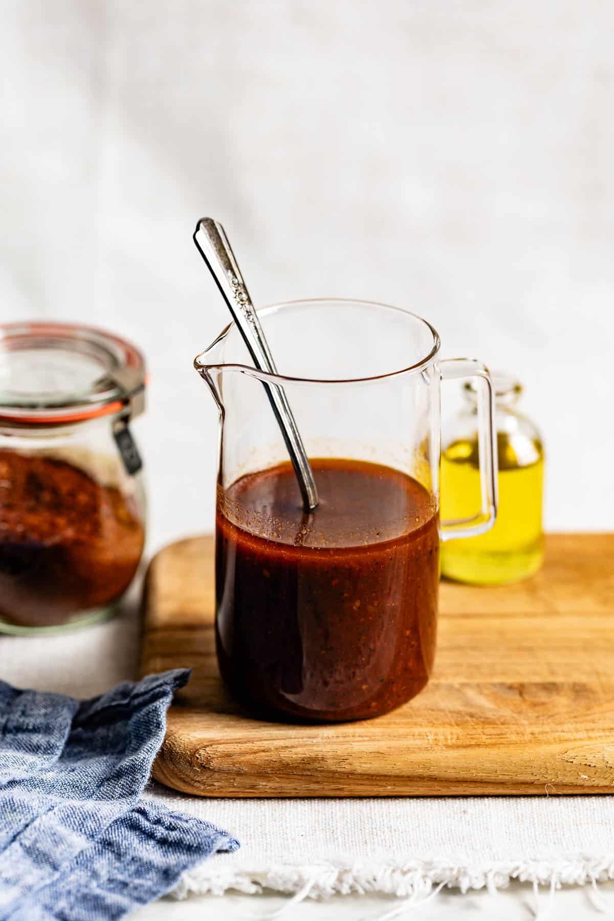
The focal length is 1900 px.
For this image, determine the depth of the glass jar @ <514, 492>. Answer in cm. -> 88.1 cm
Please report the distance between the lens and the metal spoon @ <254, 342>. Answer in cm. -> 74.2 cm
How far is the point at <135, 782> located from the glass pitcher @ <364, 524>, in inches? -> 5.3 in
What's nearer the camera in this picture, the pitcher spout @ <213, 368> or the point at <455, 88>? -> the pitcher spout @ <213, 368>
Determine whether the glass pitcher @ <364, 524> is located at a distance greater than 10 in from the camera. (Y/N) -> Y
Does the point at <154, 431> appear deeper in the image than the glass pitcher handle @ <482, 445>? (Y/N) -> Y
